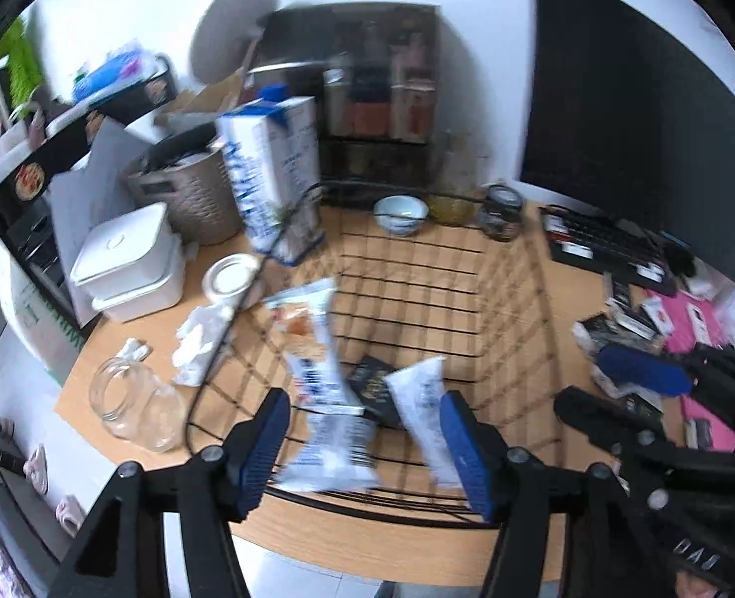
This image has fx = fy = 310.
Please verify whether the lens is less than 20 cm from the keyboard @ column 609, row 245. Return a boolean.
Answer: False
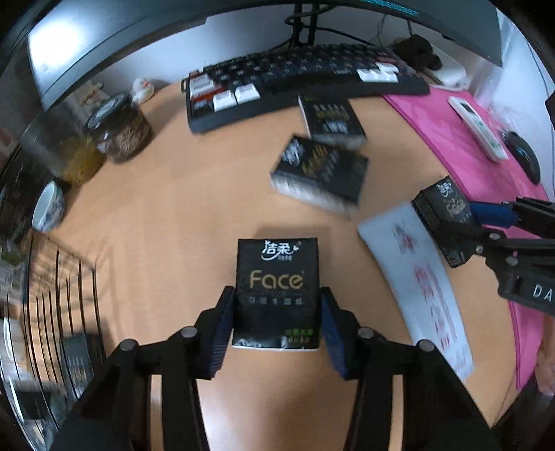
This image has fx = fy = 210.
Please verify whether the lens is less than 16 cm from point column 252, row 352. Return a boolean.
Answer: True
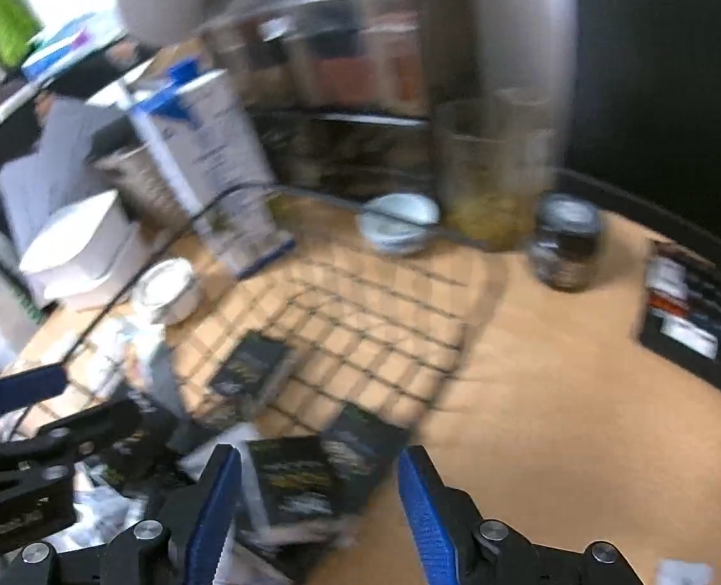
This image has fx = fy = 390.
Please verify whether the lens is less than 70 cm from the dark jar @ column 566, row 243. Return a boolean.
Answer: True
